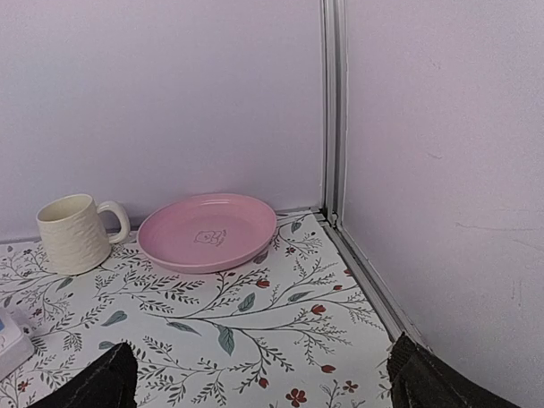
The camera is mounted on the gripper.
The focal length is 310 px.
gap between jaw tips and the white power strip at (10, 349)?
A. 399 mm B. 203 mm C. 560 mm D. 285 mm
D
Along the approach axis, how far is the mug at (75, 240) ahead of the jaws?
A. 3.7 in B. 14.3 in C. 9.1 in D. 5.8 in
C
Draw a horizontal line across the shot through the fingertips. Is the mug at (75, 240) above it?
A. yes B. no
A
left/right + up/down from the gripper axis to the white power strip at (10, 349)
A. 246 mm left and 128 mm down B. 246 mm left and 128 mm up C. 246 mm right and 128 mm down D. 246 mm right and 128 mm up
A
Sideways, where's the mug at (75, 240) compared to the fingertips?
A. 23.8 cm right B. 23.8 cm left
B
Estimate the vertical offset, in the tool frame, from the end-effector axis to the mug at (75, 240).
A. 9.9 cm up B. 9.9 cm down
B
